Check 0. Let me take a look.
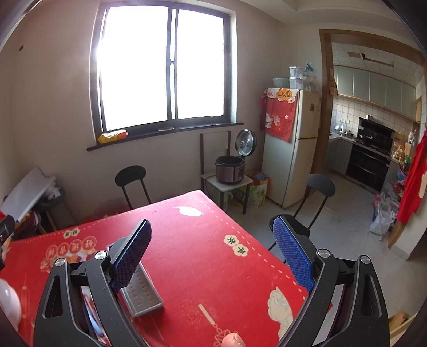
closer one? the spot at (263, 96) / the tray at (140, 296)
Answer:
The tray at (140, 296)
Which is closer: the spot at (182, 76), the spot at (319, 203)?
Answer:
The spot at (182, 76)
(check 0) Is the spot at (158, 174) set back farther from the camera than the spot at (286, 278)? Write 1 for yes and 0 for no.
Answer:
1
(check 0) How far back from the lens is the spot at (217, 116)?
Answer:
173 centimetres
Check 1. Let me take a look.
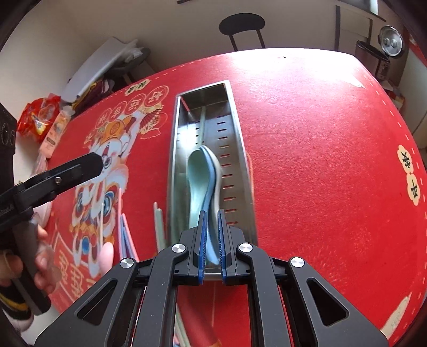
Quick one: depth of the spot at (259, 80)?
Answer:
28 centimetres
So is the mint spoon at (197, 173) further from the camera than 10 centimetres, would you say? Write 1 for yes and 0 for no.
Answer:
1
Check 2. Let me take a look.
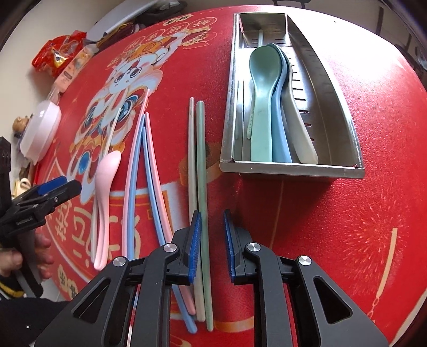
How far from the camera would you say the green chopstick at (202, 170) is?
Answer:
14 centimetres
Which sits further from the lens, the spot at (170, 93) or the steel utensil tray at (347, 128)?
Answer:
The spot at (170, 93)
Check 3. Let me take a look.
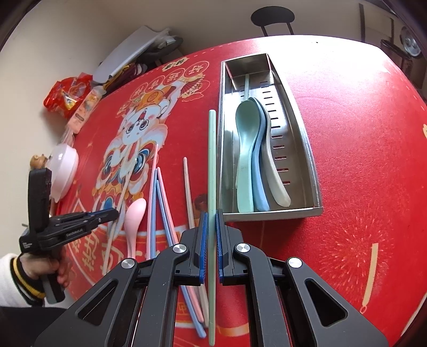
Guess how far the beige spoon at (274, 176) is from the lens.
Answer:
16 centimetres
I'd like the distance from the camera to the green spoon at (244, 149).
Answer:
18 centimetres
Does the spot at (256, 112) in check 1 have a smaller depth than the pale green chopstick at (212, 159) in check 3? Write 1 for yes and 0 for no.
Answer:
0
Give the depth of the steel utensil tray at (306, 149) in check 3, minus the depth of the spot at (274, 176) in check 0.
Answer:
-170 centimetres
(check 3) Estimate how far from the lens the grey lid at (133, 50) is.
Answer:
71 centimetres
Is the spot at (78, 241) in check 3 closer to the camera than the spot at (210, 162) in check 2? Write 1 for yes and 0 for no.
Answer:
0
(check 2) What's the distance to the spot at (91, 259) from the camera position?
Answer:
16 centimetres
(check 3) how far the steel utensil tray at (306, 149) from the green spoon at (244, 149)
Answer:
7 centimetres
